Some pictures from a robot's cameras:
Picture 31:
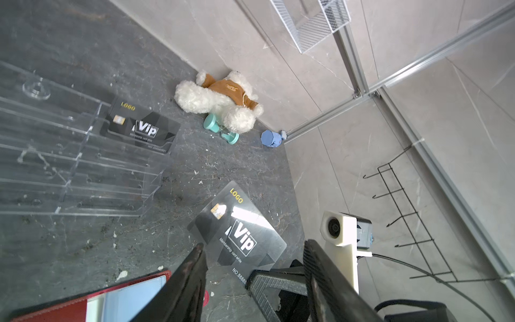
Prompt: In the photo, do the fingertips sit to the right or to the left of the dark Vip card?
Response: right

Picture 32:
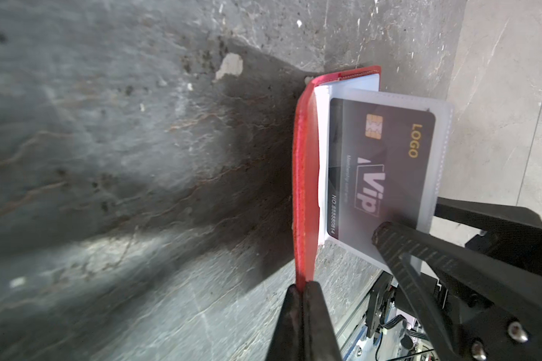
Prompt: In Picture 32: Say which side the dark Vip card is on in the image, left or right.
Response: right

